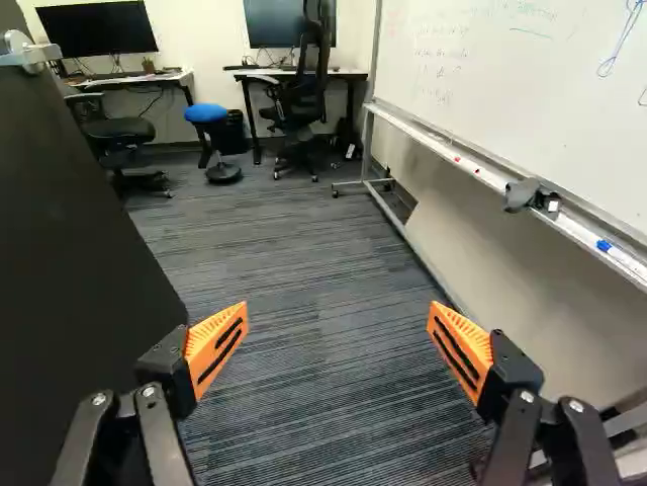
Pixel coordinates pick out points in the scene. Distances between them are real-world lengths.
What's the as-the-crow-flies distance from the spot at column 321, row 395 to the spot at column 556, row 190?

96.9 cm

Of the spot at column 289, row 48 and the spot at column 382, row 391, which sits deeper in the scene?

The spot at column 289, row 48

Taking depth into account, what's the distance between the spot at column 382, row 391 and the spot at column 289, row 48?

295.1 cm

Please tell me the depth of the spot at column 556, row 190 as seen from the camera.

60.3 cm

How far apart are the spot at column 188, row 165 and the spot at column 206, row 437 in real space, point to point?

256.0 cm

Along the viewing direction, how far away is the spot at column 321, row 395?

89.6 cm

